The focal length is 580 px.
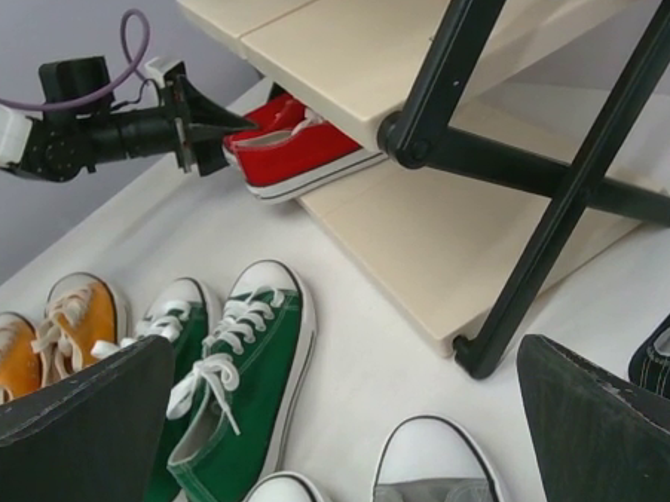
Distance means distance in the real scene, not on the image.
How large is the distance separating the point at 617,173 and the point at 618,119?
0.188 meters

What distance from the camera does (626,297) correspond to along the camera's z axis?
0.452 m

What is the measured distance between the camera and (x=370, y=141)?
32.9 cm

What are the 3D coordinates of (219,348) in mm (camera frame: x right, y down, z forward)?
(-91, 77, 461)

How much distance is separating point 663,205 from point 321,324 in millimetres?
313

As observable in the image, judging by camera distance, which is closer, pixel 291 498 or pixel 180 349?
pixel 291 498

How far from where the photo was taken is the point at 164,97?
691mm

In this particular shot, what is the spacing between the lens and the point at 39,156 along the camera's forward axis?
63.3 cm

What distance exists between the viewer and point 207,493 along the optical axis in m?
0.400

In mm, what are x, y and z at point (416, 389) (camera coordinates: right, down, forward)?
(65, 111, 459)

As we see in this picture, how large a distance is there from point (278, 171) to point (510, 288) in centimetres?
31.8

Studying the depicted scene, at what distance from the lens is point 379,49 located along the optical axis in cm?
39.0

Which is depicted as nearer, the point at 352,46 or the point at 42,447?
the point at 42,447

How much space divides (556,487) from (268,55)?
0.392 m

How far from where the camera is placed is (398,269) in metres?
0.528

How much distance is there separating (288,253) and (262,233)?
0.061m

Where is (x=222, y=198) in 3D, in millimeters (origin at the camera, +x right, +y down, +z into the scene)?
(-151, -70, 789)

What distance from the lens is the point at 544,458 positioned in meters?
0.127

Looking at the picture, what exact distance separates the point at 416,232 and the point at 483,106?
0.227 meters

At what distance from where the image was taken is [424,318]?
1.561 feet

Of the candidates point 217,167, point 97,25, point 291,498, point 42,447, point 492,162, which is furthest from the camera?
point 97,25

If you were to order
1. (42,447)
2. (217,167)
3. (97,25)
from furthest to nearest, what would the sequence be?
(97,25)
(217,167)
(42,447)

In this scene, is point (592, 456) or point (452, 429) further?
point (452, 429)
